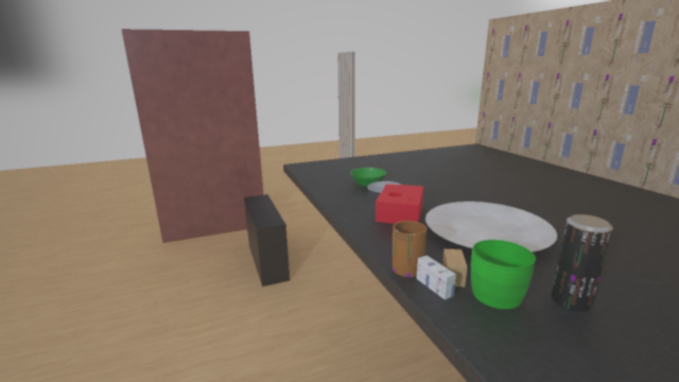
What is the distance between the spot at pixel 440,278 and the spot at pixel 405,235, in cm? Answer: 8.6
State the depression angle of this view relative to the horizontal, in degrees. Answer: 19
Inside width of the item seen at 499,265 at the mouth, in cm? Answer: 8.3
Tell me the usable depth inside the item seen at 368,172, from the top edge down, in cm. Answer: 3.0
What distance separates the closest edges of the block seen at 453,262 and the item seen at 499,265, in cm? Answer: 0.6
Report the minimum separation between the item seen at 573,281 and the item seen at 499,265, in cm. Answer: 3.5
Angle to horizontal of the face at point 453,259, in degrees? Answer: 1
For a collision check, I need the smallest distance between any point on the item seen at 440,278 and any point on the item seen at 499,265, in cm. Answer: 2.6
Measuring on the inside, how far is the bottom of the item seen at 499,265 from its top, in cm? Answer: 7.1
